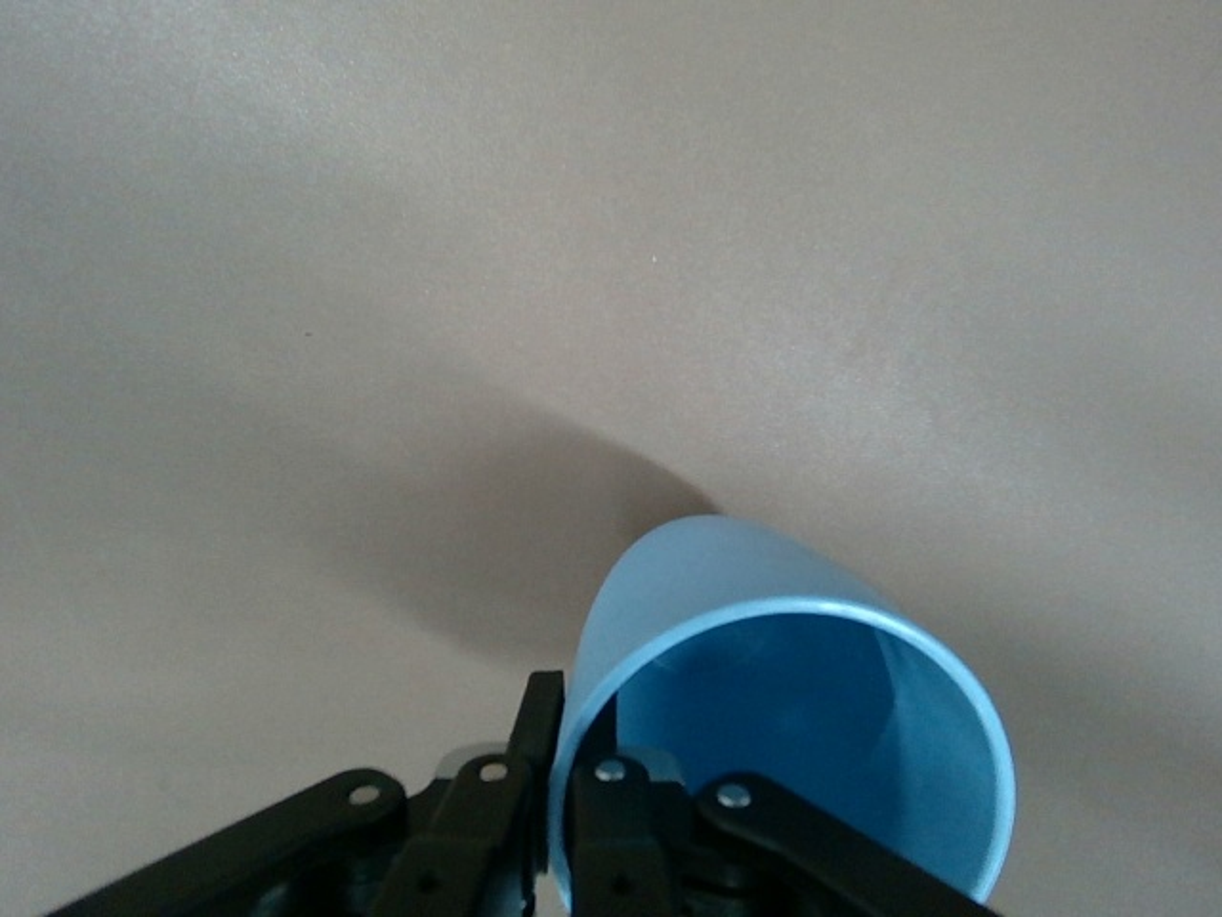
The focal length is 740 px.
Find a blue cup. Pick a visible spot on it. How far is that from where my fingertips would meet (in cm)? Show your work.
Where the fingertips would meet: pixel (570, 746), depth ~ 16.4 cm
Blue cup: pixel (745, 654), depth ~ 22.2 cm
Forward = object depth - fingertip depth = 22.2 - 16.4 = 5.8 cm
Right of the fingertips ~ 4.9 cm
Down from the fingertips ~ -0.6 cm
Distance = sqrt(forward**2 + right**2 + down**2) = sqrt(5.8**2 + 4.9**2 + (-0.6)**2) = 7.6 cm
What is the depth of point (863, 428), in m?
0.227
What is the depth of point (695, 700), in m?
0.212
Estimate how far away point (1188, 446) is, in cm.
23.4
